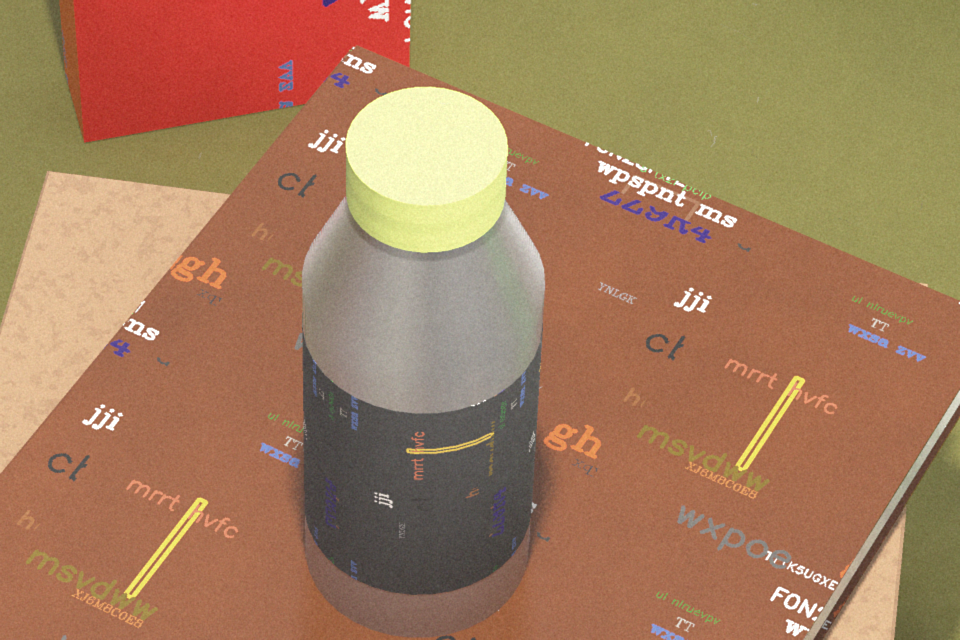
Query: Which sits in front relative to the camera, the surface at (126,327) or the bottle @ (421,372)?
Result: bottle @ (421,372)
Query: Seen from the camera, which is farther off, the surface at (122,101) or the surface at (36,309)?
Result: surface at (122,101)
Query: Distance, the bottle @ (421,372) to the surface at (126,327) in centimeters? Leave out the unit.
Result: 13.5
